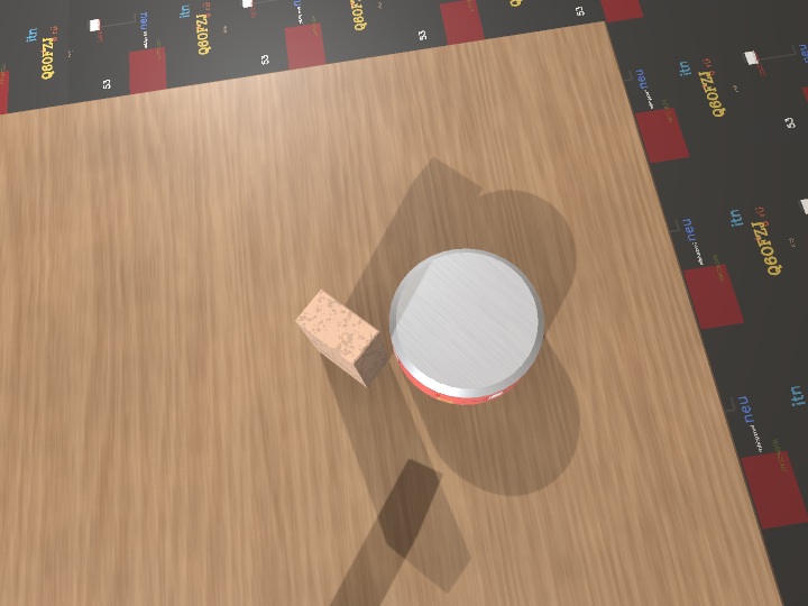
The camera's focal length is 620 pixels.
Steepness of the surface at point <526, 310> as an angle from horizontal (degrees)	0
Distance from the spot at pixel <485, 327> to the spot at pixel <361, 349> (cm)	7
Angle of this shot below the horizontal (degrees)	73
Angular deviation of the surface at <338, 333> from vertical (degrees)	90
